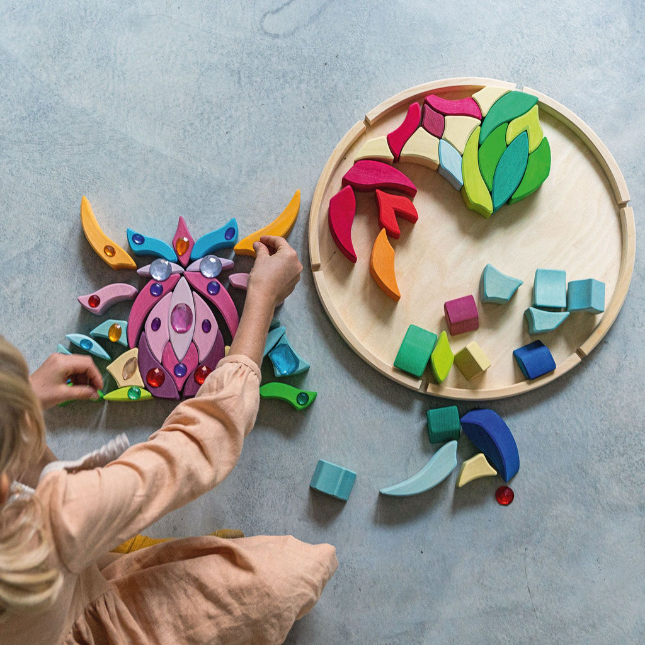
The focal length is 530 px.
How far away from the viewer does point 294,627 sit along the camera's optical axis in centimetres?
87

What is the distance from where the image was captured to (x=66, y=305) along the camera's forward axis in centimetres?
92

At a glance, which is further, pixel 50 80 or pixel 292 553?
pixel 50 80

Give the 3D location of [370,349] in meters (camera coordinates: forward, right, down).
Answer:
(0.89, 0.08, 0.05)

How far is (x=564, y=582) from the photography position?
34.9 inches

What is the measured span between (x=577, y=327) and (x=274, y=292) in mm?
523

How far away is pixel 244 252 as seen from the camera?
0.90m

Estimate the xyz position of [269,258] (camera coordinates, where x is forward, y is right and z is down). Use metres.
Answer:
(0.82, -0.08, -0.10)

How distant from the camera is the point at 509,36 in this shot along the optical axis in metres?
0.96

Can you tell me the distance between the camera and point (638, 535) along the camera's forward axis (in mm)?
900

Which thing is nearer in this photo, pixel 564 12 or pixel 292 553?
pixel 292 553

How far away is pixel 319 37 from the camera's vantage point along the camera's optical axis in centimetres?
96

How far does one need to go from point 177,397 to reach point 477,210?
60 cm

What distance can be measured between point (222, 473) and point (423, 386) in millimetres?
378

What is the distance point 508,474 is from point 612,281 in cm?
38

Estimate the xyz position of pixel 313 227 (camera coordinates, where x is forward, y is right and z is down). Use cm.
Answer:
(90, -2, -16)

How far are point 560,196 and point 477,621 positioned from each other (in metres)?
0.74

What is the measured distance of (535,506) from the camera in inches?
35.3

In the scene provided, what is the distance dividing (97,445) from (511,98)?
92cm

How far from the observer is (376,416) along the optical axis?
0.90 metres

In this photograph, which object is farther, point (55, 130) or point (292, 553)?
point (55, 130)
